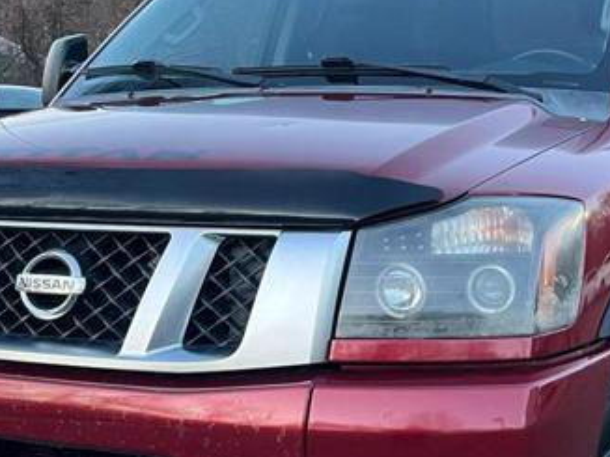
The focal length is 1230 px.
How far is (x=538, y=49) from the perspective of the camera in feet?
10.5

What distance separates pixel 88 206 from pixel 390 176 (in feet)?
1.84

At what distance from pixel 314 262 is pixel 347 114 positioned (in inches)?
26.5

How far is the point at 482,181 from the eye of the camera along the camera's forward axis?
2.25 meters

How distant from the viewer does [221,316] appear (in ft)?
7.15

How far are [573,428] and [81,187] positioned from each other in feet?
3.29

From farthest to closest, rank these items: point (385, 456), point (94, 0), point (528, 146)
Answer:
point (94, 0) > point (528, 146) > point (385, 456)

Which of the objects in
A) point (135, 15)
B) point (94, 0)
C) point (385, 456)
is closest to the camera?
point (385, 456)

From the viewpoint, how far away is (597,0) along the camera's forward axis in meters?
3.27

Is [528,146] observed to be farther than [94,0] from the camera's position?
No

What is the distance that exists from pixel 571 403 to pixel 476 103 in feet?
3.01

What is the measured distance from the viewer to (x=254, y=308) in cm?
212

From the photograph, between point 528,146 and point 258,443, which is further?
point 528,146

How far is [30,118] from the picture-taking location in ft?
10.0

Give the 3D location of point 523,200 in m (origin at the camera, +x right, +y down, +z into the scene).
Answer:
(0.39, -0.05, 2.23)

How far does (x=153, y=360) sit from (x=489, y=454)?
61 centimetres

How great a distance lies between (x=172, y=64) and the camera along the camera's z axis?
358 centimetres

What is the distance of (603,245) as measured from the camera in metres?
2.32

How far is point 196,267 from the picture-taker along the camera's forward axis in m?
2.18

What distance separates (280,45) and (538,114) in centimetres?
97

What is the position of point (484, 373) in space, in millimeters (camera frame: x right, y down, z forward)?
(308, 250, 2109)

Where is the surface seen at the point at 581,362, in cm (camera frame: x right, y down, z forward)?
(49, 24, 219)
